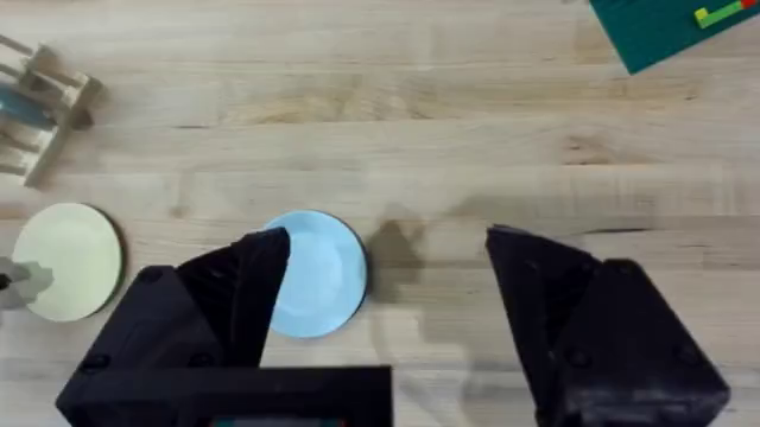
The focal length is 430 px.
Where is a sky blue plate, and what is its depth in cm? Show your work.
Pixel: (314, 273)
Endpoints: (313, 210), (321, 336)
Apparent size = sqrt((321 - 313)**2 + (336 - 210)**2) = 126 px
Actual size ~ 11.3 cm
Distance from the camera = focal length * actual size / apparent size = 430 * 11.3 / 126 = 38.6 cm
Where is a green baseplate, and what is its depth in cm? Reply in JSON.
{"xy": [671, 27], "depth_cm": 38.0}
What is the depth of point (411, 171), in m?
0.40
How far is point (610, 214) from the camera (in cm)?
37.5
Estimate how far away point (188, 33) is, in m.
0.43
